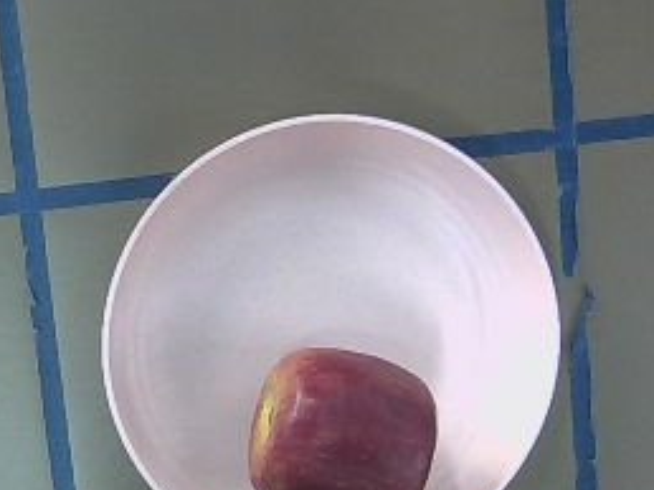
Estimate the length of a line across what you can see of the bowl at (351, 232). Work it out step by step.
Real size: about 19.4 cm
Edge pixels: (102, 342), (558, 342)
Size in pixels = 558 - 102 = 456 px
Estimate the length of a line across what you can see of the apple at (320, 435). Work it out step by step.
Real size: about 7.1 cm
Edge pixels: (255, 419), (430, 463)
Size in pixels = sqrt((430 - 255)^2 + (463 - 419)^2) = 180 px
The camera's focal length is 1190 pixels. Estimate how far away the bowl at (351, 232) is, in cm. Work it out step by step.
Depth = focal length * real size / size in pixels = 1190 * 19.4 / 456 = 50.6 cm
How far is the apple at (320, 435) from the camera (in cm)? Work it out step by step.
Depth = focal length * real size / size in pixels = 1190 * 7.1 / 180 = 46.9 cm
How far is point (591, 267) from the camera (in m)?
0.53
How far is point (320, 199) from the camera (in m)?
0.51
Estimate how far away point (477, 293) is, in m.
0.52
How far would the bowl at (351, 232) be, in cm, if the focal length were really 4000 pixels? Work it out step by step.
Depth = focal length * real size / size in pixels = 4000 * 19.4 / 456 = 170.2 cm
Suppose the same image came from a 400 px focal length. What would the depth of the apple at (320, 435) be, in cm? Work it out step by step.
Depth = focal length * real size / size in pixels = 400 * 7.1 / 180 = 15.8 cm
